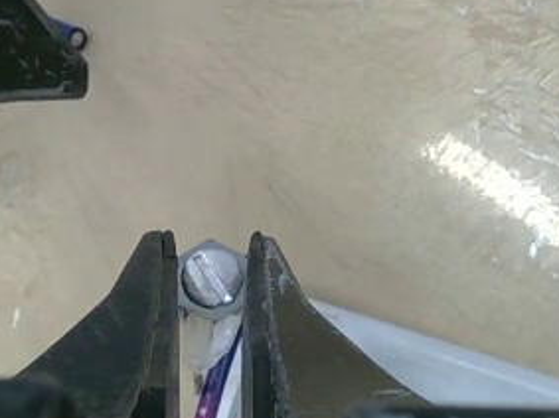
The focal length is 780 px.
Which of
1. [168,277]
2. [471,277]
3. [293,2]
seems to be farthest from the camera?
[293,2]

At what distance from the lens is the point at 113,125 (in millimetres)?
316

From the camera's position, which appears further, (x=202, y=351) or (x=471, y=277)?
(x=471, y=277)

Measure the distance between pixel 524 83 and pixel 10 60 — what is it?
156mm

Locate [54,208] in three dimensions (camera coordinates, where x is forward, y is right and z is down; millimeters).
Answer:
(320, -94, -1)

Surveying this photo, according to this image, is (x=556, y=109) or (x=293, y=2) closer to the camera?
(x=556, y=109)

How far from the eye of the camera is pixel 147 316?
10.1 centimetres

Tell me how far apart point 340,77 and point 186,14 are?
0.08m

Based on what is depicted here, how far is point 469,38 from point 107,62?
15.6 centimetres

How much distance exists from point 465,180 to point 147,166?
12.5cm

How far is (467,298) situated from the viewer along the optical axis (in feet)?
0.76

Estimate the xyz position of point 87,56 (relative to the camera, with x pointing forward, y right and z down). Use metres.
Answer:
(0.336, -0.085, -0.068)

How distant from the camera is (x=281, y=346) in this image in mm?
93

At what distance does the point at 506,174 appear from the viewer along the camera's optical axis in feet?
0.77

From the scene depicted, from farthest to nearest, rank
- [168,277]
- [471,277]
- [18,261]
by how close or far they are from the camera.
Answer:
[18,261] → [471,277] → [168,277]

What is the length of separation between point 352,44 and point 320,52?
0.01 meters

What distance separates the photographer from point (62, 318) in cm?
30.1

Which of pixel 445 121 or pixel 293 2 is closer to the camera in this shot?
pixel 445 121

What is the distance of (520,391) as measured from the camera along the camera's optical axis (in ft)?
0.71

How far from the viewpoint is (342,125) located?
26.6 cm

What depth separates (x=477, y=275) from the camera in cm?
23.1

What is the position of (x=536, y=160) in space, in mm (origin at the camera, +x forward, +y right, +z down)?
(232, 74, -14)

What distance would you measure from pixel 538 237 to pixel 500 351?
0.03 meters
